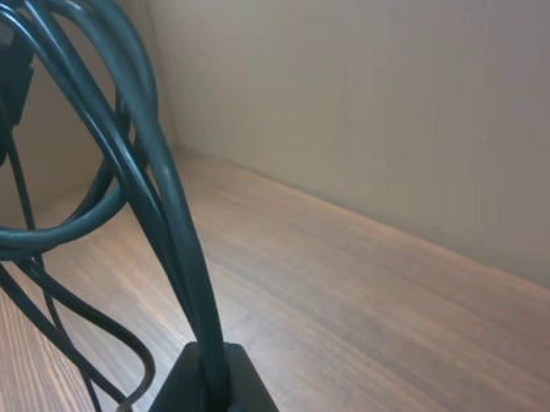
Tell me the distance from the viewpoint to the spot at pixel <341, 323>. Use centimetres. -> 54.9 centimetres
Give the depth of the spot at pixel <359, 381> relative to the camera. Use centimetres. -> 47.7 centimetres
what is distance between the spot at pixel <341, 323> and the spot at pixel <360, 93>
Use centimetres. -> 33.7 centimetres
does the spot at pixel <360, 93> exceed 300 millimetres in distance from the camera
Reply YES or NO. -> YES
